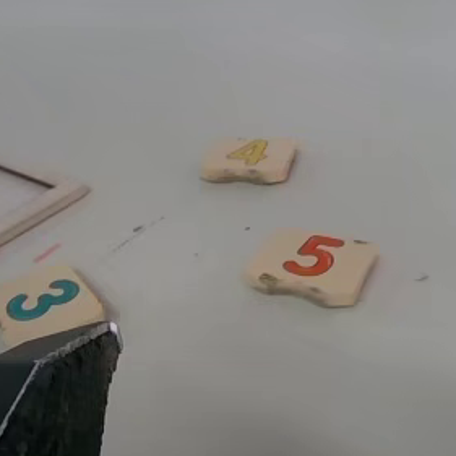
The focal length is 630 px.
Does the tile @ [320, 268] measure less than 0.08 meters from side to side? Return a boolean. True
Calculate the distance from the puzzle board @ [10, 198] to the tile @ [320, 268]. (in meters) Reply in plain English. The real-world distance between the puzzle board @ [10, 198] and the tile @ [320, 268] is approximately 0.129 meters.
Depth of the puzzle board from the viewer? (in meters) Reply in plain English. The z-distance from the camera to the puzzle board is 0.239 meters.
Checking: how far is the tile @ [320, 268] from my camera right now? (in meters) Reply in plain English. The z-distance from the camera to the tile @ [320, 268] is 0.189 meters.
